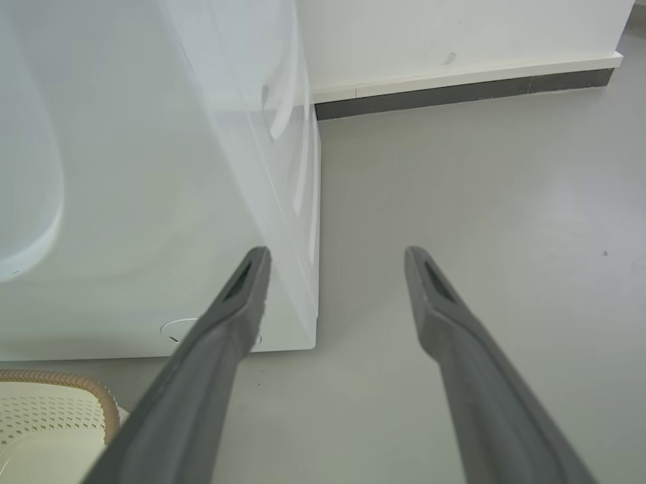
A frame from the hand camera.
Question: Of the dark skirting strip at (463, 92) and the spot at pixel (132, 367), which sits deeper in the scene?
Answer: That would be the dark skirting strip at (463, 92).

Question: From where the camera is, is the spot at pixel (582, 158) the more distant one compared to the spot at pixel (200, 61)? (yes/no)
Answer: yes

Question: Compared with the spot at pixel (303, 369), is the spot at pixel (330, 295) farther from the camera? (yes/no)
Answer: yes

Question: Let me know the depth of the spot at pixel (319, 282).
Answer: Estimated at 53.9 cm.

